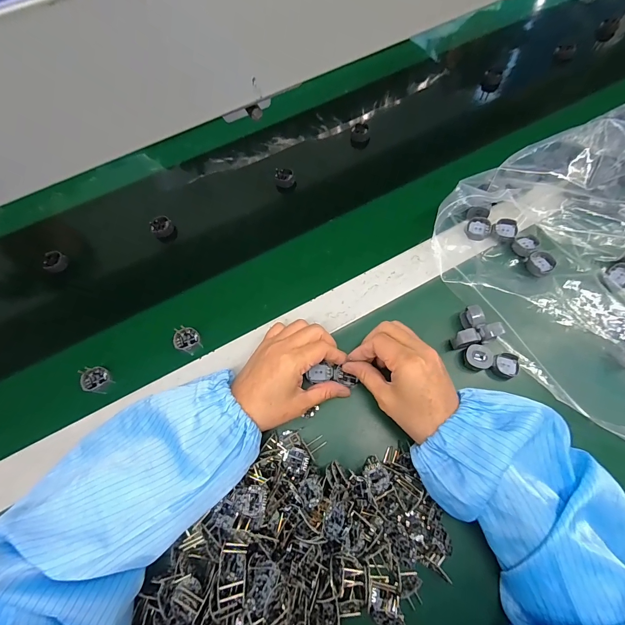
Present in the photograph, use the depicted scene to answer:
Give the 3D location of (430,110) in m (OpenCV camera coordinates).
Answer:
(0.405, -0.695, 1.123)

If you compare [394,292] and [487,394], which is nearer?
[487,394]

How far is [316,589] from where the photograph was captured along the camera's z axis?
0.892 feet

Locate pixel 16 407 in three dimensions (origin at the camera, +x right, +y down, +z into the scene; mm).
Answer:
(-358, 115, 396)

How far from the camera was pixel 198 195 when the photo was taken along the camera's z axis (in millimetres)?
799

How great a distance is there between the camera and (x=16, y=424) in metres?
0.393

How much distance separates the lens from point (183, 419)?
0.925 feet

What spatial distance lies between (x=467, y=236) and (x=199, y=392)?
36.4 cm

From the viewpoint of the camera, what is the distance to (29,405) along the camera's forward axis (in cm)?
40.0

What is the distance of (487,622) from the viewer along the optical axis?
0.912ft

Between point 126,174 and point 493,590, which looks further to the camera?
point 126,174

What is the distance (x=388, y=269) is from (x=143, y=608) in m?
0.407

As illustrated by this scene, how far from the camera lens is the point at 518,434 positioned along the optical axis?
25.1 cm

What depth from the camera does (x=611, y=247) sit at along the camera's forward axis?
0.389 m

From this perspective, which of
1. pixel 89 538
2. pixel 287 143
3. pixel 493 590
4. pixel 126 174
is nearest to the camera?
pixel 89 538

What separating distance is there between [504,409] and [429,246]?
0.707ft

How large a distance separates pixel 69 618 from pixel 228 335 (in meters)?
0.264

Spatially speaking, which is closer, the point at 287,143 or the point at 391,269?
the point at 391,269

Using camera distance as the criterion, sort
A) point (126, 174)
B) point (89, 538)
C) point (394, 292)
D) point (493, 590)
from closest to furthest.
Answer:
point (89, 538), point (493, 590), point (394, 292), point (126, 174)

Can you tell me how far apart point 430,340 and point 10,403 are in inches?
19.84

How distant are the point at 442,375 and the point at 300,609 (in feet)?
0.746

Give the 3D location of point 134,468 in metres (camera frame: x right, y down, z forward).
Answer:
(-0.153, 0.134, 0.281)

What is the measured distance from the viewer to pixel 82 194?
579mm
